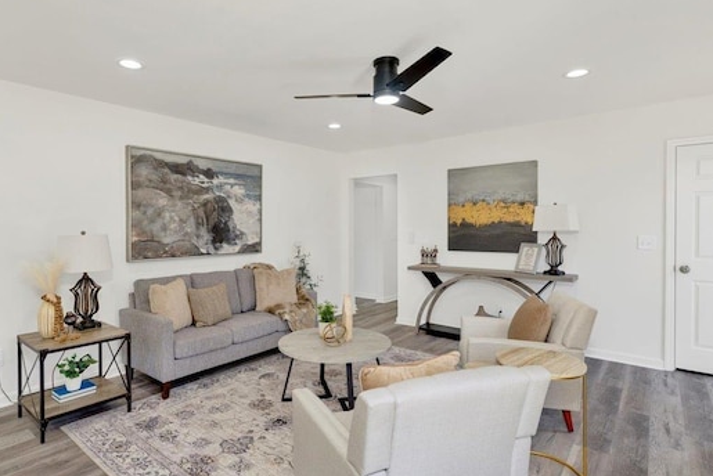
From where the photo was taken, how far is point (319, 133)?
479 centimetres

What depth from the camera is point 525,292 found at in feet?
14.7

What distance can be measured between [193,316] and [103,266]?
99cm

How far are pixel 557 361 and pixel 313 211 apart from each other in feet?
12.8

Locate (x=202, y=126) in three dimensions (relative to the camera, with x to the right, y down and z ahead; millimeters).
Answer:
(-1644, -1189, 4188)

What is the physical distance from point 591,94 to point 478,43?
1.65 m

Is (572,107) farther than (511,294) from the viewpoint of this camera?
No

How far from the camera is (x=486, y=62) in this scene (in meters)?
2.82

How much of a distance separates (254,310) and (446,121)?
2.85m

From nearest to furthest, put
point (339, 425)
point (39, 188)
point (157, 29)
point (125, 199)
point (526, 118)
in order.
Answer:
point (339, 425) < point (157, 29) < point (39, 188) < point (125, 199) < point (526, 118)

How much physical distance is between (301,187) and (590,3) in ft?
12.8

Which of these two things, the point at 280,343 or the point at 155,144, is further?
the point at 155,144

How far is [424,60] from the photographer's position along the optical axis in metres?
2.17

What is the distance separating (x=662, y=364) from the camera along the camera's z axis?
4.00 metres

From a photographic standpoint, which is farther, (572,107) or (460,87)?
(572,107)

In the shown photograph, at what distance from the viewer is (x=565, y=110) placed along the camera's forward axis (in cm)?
406

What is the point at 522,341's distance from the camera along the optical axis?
116 inches

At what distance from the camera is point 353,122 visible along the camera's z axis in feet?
14.1

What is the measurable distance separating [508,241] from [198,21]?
3847 millimetres

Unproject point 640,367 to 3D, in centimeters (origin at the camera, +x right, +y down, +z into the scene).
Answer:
(264, 121, 406)

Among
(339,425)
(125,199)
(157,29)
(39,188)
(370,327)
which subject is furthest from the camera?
(370,327)

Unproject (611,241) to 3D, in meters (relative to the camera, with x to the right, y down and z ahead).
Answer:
(2.48, 0.03, 4.22)

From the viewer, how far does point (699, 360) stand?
3.89 metres
